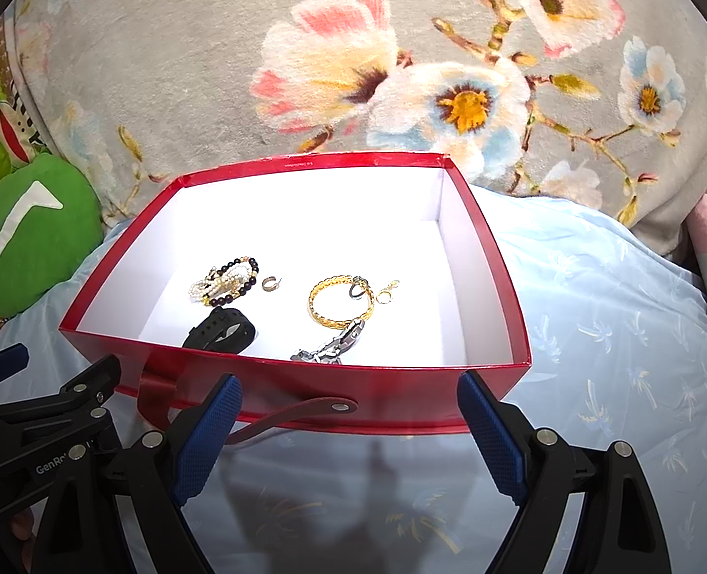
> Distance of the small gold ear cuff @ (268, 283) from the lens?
About 0.294 metres
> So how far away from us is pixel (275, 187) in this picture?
About 0.324 metres
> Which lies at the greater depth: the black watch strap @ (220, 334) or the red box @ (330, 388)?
The black watch strap
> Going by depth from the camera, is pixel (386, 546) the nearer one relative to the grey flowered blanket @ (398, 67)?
Yes
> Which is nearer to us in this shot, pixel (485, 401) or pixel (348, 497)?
Pixel (485, 401)
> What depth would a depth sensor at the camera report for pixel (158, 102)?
About 0.286 metres
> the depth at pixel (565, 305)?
About 0.274 metres
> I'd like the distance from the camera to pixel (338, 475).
About 0.172 metres
